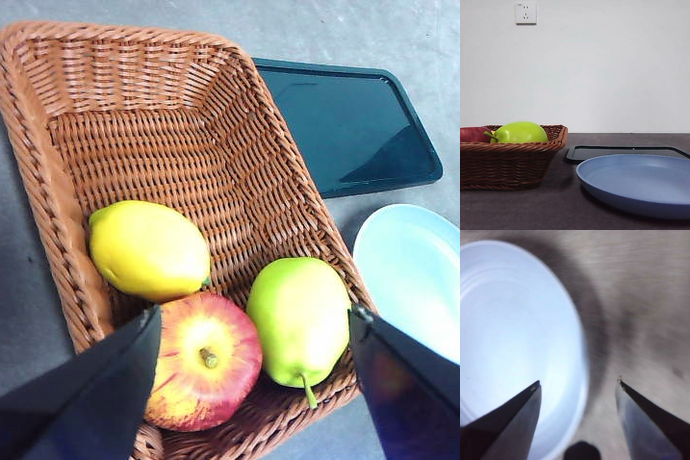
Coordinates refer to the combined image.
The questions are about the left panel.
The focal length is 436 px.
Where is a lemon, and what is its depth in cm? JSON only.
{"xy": [150, 250], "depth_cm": 25.2}
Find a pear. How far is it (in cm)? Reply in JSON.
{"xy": [302, 316], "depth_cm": 25.7}
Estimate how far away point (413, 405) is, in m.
0.08
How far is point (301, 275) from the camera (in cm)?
27.5
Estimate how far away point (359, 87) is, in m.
0.53
